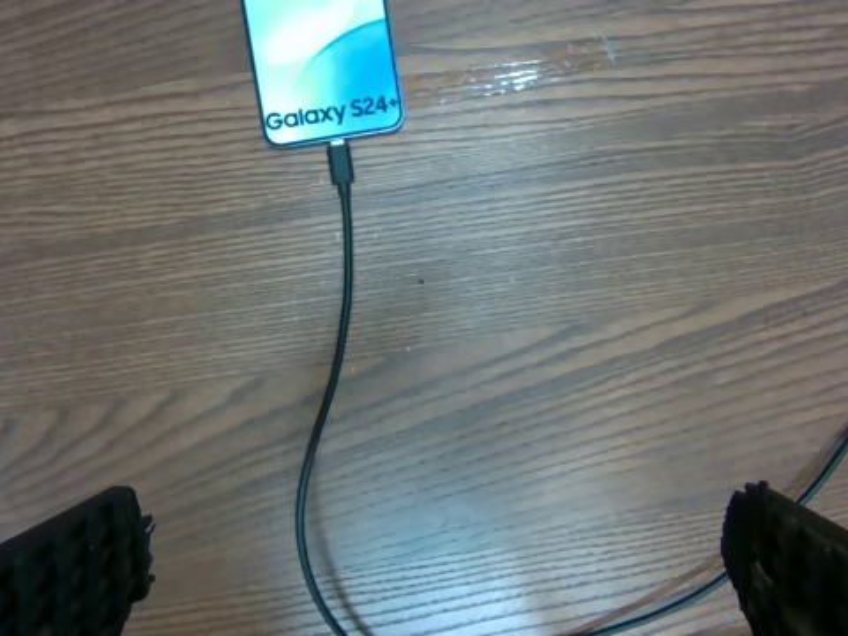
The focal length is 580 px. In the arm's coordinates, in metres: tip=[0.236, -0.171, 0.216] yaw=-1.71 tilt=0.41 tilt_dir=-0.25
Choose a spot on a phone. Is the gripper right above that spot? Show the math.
Phone: at (320, 41)
Spot straight below the gripper: (403, 358)
Offset right in the image ≈ -0.045 m
Offset up in the image ≈ 0.166 m
Image right, in the arm's axes = (cos(yaw), sin(yaw)) = (cos(-1.71), sin(-1.71)) = (-0.139, -0.990)
Image up, in the arm's axes = (-sin(yaw), cos(yaw)) = (0.990, -0.139)
Move = offset right × image right + offset up × image up = -0.045 × (-0.139, -0.990) + 0.166 × (0.990, -0.139) = (0.171, 0.021) m
New position = tip + move = (0.236, -0.171) + (0.171, 0.021) = (0.407, -0.150) m
Distance to move = √(0.171² + 0.021²) = 0.172 m
Lined up (within 0.02 m)? 0.172 ≥ 0.02, so no
